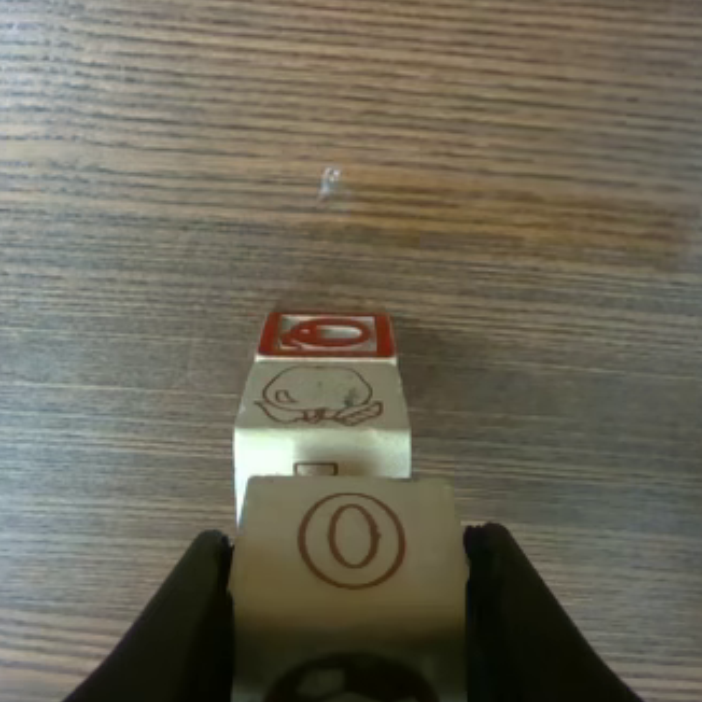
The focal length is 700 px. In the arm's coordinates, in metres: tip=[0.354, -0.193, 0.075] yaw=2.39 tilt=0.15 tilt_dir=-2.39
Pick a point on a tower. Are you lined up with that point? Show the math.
Tower: at (326, 395)
Going straight down, the gripper lands at: (347, 569)
Gap right in the image ≈ -0.005 m
Gap up in the image ≈ 0.009 m
Image right, in the arm's axes = (cos(yaw), sin(yaw)) = (cos(2.39), sin(2.39)) = (-0.731, 0.683)
Image up, in the arm's axes = (-sin(yaw), cos(yaw)) = (-0.683, -0.731)
Move = gap right × image right + gap up × image up = -0.005 × (-0.731, 0.683) + 0.009 × (-0.683, -0.731) = (-0.002, -0.010) m
Target = tip + move = (0.354, -0.193) + (-0.002, -0.010) = (0.352, -0.203) m
Distance to move = √((-0.002)² + (-0.010)²) = 0.010 m
Lined up (within 0.02 m)? 0.010 < 0.02, so yes
